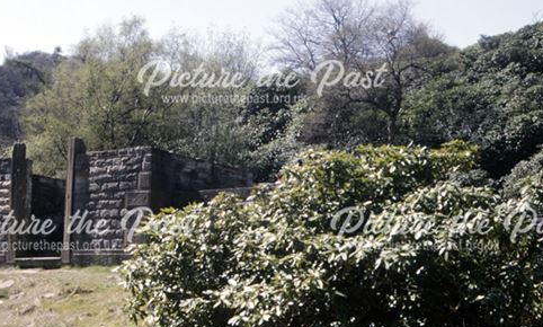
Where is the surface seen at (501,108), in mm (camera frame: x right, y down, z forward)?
(7438, -1738, 24248)

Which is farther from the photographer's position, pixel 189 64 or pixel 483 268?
pixel 189 64

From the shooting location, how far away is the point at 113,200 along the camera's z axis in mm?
14738

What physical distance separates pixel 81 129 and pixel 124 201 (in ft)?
45.3

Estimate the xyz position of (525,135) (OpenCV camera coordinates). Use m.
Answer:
(7.80, -0.82, 22.98)

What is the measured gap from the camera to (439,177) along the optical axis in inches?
365

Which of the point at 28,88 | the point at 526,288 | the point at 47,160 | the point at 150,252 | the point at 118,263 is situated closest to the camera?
the point at 526,288

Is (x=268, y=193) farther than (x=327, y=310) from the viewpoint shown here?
Yes

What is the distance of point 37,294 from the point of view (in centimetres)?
1238

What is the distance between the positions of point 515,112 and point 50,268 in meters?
15.7

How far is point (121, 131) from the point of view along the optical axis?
27714 millimetres

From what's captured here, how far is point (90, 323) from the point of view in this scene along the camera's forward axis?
35.4ft

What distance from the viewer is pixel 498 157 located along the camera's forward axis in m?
23.4

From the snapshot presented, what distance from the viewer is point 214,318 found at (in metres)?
8.84

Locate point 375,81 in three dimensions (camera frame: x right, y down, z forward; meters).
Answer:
(3.68, -2.86, 26.60)

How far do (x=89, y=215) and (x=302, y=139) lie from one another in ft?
44.7

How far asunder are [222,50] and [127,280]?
25.7 metres

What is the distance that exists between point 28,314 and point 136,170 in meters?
3.83

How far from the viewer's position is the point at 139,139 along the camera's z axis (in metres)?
27.9

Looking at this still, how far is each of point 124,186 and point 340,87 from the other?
43.8 ft

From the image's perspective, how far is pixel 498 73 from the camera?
2788cm

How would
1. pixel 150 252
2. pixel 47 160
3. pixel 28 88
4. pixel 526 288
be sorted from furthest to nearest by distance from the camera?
pixel 28 88
pixel 47 160
pixel 150 252
pixel 526 288

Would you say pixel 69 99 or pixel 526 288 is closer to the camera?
pixel 526 288
